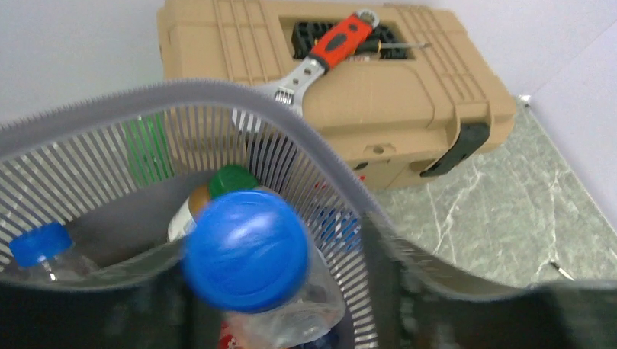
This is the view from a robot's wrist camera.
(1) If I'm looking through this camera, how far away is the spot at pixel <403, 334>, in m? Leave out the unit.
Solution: 0.076
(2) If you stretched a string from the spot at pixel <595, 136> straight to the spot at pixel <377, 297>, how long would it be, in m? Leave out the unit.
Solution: 0.867
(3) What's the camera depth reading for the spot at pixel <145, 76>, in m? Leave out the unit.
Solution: 0.490
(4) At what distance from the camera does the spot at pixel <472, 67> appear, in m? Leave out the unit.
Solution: 0.445
